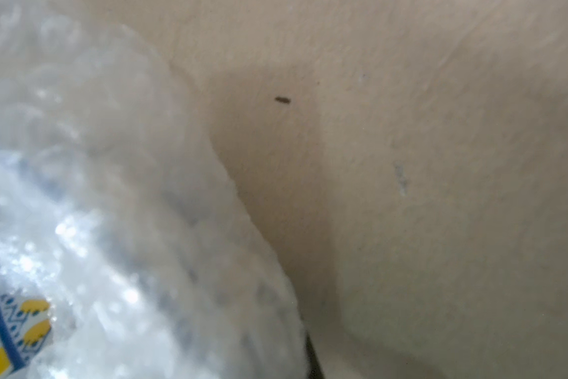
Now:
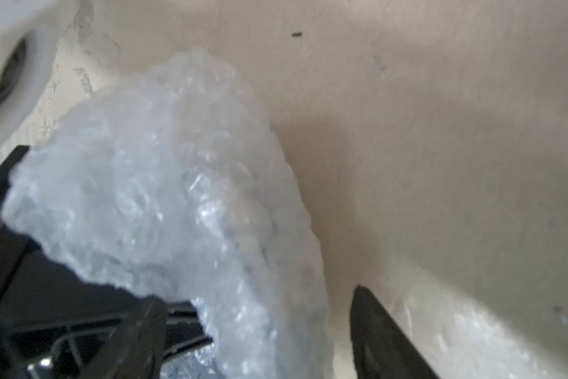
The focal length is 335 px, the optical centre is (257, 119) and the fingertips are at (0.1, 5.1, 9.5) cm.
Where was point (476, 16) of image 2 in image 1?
[565, 154]
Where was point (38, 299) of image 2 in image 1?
out of view
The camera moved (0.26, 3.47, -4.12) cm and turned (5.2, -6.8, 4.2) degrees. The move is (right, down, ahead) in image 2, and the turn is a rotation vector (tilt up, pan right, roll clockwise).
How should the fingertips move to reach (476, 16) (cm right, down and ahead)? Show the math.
Match in image 1: (565, 154)
Lens distortion: small
Without the rotation = (565, 154) rotated by (-5.2, 6.8, -4.2) degrees = (656, 164)
Parallax in x = 656 − 476 = 180 px
Pixels from centre = 656 − 257 = 399 px
Depth = (focal length × move right − pixels from centre × move ahead) ÷ parallax = (335 × 0.26 − 399 × (-4.12)) ÷ 180 = (87.1 − (-1643.88)) ÷ 180 = 1730.98 ÷ 180 = 9.6 cm
Right of the camera ≈ 6.3 cm
Down from the camera ≈ -2.8 cm
From the fingertips = (right, down, depth) − fingertips = (6.3, -2.8, 9.6) − (0.1, 5.1, 9.5) = (6.2, -7.9, 0.1) cm
Would closing now pinch that exact spot? no
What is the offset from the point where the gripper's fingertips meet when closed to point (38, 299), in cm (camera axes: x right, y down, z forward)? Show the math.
Match in image 1: out of view, so can't triangulate
Depth by eye ≈ 9.7 cm
Right of the camera ≈ -6.4 cm
Down from the camera ≈ 4.9 cm
From the fingertips = (right, down, depth) − fingertips = (-6.4, 4.9, 9.7) − (0.1, 5.1, 9.5) = (-6.5, -0.2, 0.2) cm
Would closing now pinch that exact spot? no
